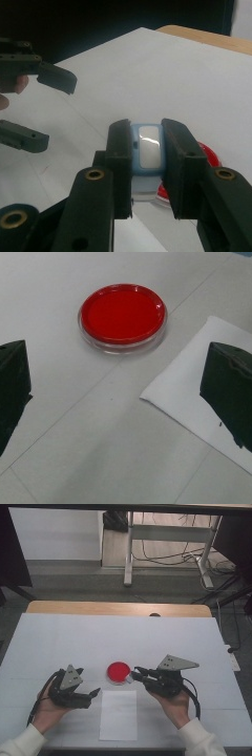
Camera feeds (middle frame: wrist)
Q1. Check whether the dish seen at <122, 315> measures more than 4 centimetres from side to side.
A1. yes

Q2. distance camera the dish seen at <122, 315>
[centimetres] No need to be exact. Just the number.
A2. 21

